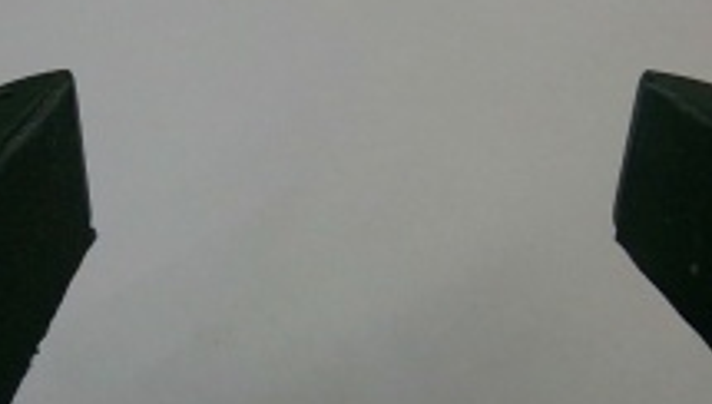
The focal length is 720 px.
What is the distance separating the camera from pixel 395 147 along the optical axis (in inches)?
8.67

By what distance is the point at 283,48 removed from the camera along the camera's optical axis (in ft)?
0.817

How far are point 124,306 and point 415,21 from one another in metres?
0.147

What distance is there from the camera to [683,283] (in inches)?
3.84

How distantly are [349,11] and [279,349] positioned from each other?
0.458 feet

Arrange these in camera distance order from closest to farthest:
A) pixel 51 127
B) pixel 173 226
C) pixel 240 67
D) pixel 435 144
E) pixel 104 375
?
1. pixel 51 127
2. pixel 104 375
3. pixel 173 226
4. pixel 435 144
5. pixel 240 67

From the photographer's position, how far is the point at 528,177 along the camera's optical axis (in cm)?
21.4

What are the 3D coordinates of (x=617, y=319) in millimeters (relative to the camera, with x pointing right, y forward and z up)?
(64, 185, -29)

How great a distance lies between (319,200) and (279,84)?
5.2cm

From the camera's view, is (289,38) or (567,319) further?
(289,38)

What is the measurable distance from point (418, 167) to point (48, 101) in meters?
0.138

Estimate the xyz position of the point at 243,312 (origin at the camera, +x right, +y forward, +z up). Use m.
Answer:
(-0.029, 0.182, -0.028)

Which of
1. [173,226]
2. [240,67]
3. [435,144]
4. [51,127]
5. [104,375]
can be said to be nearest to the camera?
[51,127]

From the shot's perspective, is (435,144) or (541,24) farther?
(541,24)

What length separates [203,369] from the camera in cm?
17.1

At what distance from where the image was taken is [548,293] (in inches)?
7.45

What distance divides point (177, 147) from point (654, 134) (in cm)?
15.1

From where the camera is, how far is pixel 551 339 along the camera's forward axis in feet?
0.592

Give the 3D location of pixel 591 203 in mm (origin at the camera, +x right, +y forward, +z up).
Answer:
(66, 209, 0)

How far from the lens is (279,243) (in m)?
0.196

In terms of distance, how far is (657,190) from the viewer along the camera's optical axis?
0.101 m

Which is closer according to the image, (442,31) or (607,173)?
(607,173)

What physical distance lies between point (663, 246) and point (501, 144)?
12.5 centimetres
